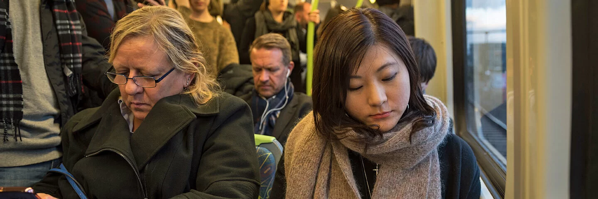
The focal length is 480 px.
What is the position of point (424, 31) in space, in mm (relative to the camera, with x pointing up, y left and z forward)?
(560, -1036, 3918)

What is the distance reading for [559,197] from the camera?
1131 millimetres

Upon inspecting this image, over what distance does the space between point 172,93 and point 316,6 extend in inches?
107

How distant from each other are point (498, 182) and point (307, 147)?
128cm

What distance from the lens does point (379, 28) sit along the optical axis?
1284mm

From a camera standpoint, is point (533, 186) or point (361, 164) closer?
point (533, 186)

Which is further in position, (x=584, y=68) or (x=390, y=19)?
(x=390, y=19)

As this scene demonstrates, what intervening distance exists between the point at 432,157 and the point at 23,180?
5.41 feet

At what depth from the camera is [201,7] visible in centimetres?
372

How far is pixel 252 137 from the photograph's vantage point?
1706mm

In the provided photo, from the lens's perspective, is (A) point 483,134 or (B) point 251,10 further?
(B) point 251,10

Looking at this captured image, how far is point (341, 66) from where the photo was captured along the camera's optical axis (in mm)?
1248

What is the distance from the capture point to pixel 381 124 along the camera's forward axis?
128 centimetres

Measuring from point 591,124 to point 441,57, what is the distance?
8.87 feet

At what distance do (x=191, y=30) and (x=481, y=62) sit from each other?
2162 mm

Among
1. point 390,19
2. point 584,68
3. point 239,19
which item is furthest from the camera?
point 239,19

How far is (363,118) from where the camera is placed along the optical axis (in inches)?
51.1

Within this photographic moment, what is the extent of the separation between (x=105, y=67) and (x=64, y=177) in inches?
27.5

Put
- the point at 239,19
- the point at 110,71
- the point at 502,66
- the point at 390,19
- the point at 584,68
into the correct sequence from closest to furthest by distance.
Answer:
the point at 584,68 → the point at 390,19 → the point at 110,71 → the point at 502,66 → the point at 239,19

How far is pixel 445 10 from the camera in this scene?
3.65 meters

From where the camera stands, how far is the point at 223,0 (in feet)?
15.4

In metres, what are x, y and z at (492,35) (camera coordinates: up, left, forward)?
(0.39, -1.18, 2.89)

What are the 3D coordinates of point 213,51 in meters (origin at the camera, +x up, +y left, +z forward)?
(0.37, 0.66, 3.67)
